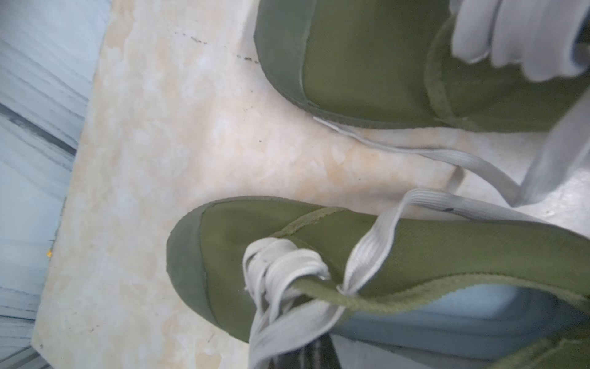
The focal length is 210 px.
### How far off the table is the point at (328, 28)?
It's 38mm up.

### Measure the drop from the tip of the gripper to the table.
The tips are 63mm up.

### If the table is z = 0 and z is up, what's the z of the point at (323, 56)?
It's 36mm up.

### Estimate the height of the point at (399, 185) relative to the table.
Its height is 0mm.

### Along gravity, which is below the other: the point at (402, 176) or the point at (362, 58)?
It's the point at (402, 176).

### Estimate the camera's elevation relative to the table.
The camera is at 151mm.

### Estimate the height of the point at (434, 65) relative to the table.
It's 49mm up.

